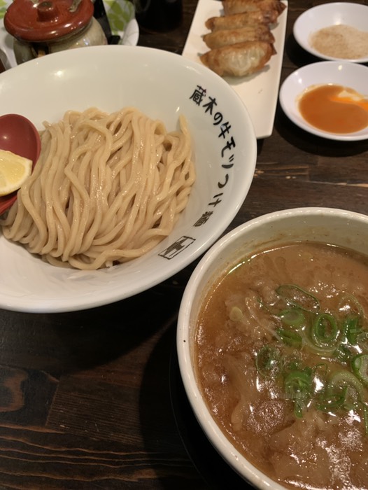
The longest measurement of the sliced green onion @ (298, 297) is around 29 millimeters.
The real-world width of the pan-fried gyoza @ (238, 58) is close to 35 millimeters.
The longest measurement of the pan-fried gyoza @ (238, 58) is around 77 millimeters.
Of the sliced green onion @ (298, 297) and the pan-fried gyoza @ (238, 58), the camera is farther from the pan-fried gyoza.
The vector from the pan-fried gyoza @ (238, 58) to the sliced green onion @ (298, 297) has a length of 328 millimeters.
